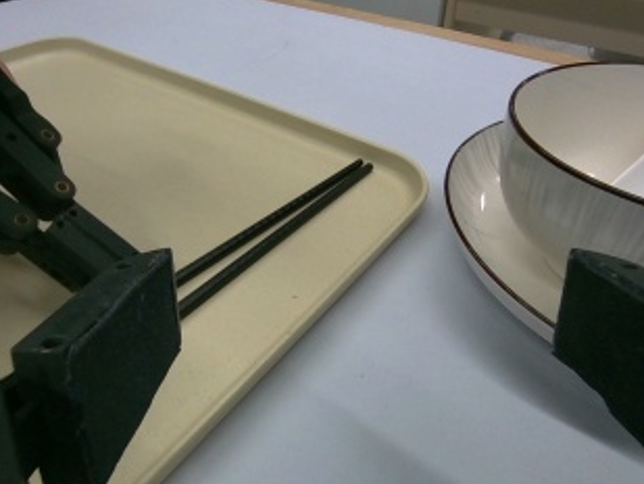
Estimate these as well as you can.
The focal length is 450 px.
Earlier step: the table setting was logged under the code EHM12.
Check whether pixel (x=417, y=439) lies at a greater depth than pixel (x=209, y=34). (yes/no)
No
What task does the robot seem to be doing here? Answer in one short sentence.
It seems to be handling or arranging tableware on a table.
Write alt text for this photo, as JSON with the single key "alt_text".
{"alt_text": "A gripper's view of two dark chopsticks on a beige tray, beside a dark-rimmed bowl and plate on a white table."}
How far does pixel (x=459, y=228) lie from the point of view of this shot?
Roughly 175 mm
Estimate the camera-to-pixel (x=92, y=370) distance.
Roughly 64 mm
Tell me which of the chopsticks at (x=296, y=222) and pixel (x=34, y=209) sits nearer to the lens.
Pixel (x=34, y=209)
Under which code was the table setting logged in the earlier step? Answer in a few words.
EHM12
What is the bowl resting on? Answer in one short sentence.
The bowl is resting on a plate with a dark rim.
